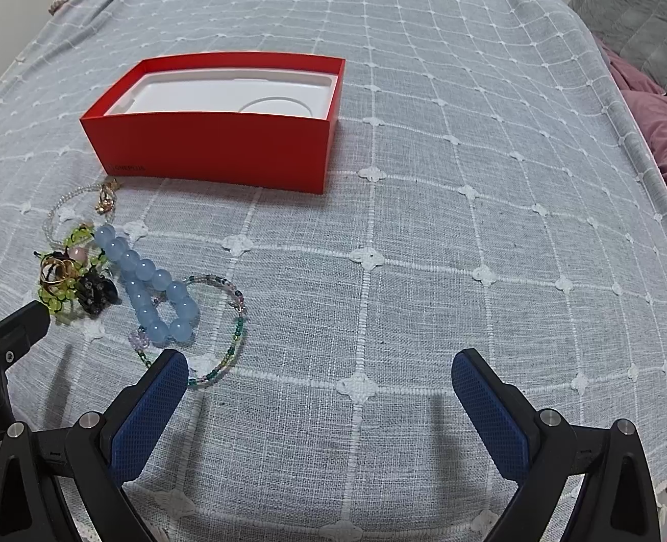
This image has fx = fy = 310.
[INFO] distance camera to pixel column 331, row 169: 8.4 inches.
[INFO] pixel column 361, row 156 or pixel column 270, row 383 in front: Pixel column 270, row 383.
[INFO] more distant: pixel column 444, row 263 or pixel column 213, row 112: Pixel column 444, row 263.
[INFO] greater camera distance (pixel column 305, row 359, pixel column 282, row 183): Pixel column 282, row 183.
